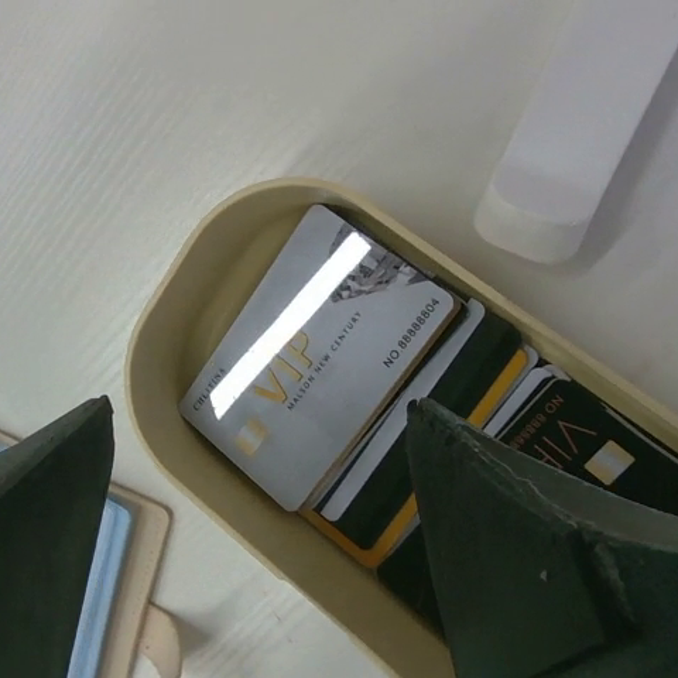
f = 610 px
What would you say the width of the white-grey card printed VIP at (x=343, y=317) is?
About 5.4cm.

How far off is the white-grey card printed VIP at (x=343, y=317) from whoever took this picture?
About 18.9cm.

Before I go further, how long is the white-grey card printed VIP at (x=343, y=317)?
About 8.5cm.

